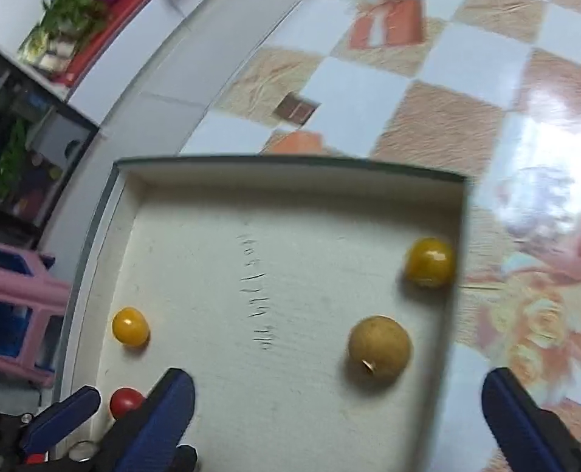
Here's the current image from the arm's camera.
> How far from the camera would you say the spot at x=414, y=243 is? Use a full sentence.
The spot at x=414, y=243 lies at roughly 170 millimetres from the camera.
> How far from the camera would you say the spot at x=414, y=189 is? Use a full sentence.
The spot at x=414, y=189 lies at roughly 160 millimetres from the camera.
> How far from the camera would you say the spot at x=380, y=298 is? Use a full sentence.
The spot at x=380, y=298 lies at roughly 166 millimetres from the camera.
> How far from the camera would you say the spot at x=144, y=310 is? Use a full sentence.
The spot at x=144, y=310 lies at roughly 214 millimetres from the camera.
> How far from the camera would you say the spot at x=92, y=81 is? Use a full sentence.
The spot at x=92, y=81 lies at roughly 1149 millimetres from the camera.
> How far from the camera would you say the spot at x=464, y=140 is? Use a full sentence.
The spot at x=464, y=140 lies at roughly 183 millimetres from the camera.
